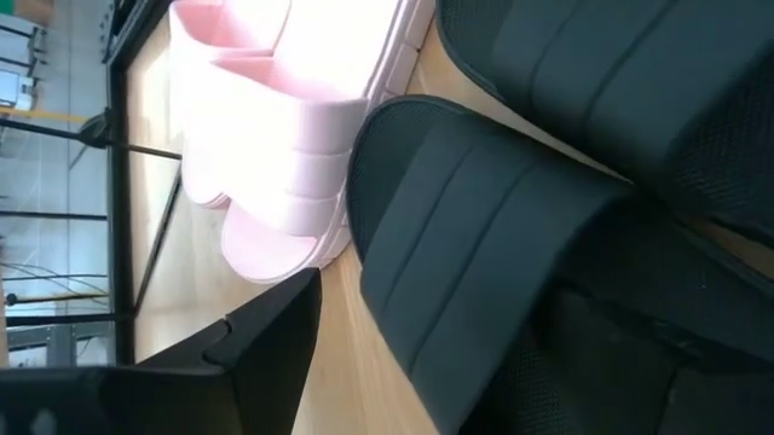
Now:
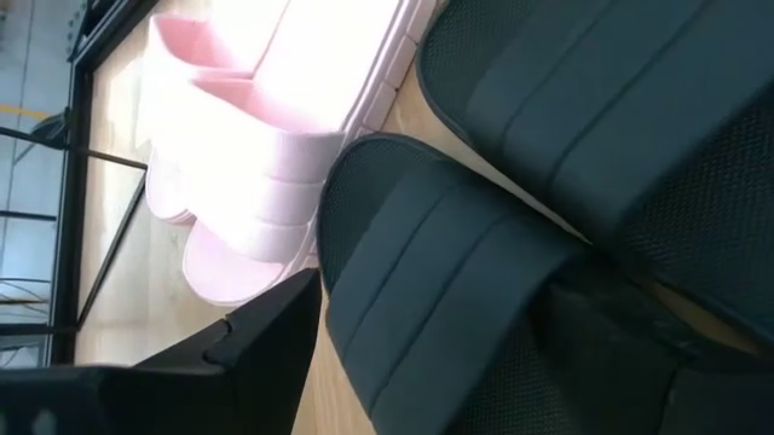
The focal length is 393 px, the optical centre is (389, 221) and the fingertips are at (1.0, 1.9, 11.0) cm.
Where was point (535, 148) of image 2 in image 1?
[566, 89]
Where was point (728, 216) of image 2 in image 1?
out of view
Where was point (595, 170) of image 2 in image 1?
[634, 104]
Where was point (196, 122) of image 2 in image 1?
[221, 103]
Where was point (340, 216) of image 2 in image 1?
[368, 184]
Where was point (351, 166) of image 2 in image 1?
[376, 132]
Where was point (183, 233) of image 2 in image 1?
[220, 217]
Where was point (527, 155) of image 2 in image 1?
[558, 99]
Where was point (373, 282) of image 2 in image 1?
[403, 242]
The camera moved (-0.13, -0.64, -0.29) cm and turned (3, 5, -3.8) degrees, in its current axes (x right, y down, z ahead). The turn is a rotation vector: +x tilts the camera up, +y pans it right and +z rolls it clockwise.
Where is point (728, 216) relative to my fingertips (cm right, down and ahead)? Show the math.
Match in image 1: out of view, so can't triangulate
Depth ~ 9.7 cm
Right of the camera = (x - centre x) * depth / focal length = (728 - 389) * 9.7 / 393 = 8.4 cm
Down from the camera = (y - centre y) * depth / focal length = (216 - 221) * 9.7 / 393 = -0.1 cm
From the fingertips = (right, down, depth) - fingertips = (8.4, -0.1, 9.7) - (1.0, 1.9, 11.0) = (7.4, -2.0, -1.3) cm
Would the fingertips close on that exact spot? no
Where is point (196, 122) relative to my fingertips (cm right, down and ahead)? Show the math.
Match in image 1: (221, 103)
Lens distortion: small
With the camera's turn undone = (221, 103) rotated by (-3, -5, 3.8) degrees = (190, 108)
Shift in y = 108 - 122 = -14 px
Pixels from centre = 108 - 221 = -113 px
Depth = (focal length * move down - pixels from centre * move ahead) / shift = (393 * (-0.64) - (-113) * (-0.29)) / (-14) = (-251.52 - 32.77) / (-14) = -284.29 / (-14) = 20.3 cm
Right of the camera = (x - centre x) * depth / focal length = (196 - 389) * 20.3 / 393 = -10.0 cm
Down from the camera = (y - centre y) * depth / focal length = (122 - 221) * 20.3 / 393 = -5.1 cm
From the fingertips = (right, down, depth) - fingertips = (-10.0, -5.1, 20.3) - (1.0, 1.9, 11.0) = (-11.0, -7.0, 9.3) cm
Would the fingertips close on that exact spot? no
